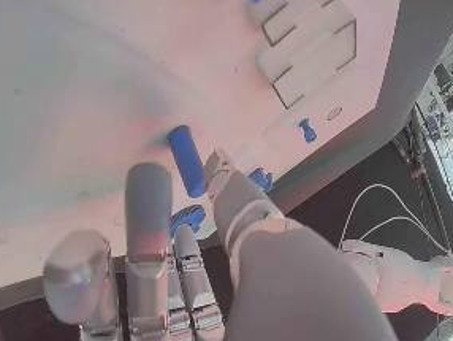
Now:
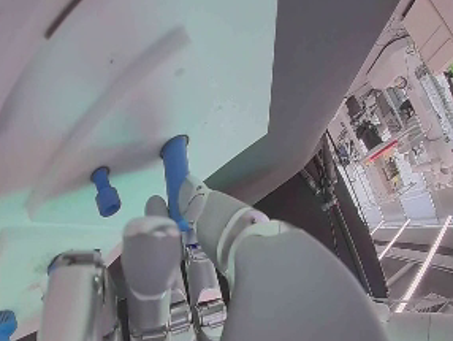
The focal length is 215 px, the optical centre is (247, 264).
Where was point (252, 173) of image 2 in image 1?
[359, 137]
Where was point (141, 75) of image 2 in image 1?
[333, 78]
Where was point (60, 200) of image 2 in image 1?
[277, 131]
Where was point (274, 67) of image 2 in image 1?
[383, 70]
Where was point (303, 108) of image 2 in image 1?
[397, 90]
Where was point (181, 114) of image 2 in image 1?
[338, 96]
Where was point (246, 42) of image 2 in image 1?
[372, 61]
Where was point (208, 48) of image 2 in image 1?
[357, 66]
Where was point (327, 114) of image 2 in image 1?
[414, 93]
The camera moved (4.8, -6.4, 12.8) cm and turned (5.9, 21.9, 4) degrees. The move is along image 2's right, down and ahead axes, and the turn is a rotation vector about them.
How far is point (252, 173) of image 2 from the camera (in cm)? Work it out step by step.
Same point in image 1: (359, 137)
Lens distortion: too large to triangulate
Estimated depth ≈ 34.1 cm
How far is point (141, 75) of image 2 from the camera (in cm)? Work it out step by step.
Same point in image 1: (333, 78)
Lens distortion: too large to triangulate
Estimated depth ≈ 7.4 cm
